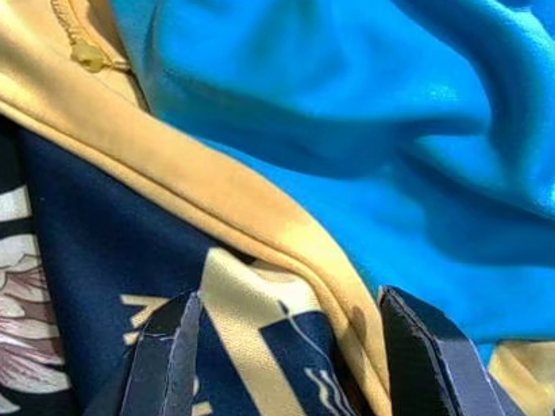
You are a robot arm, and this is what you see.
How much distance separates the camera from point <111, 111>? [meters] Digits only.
0.126

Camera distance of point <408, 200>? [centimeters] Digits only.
13.3

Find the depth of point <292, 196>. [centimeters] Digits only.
12.9

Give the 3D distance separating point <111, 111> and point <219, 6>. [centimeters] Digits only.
3.4

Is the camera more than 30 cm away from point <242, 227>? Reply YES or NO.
NO

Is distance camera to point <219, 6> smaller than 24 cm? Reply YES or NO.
YES

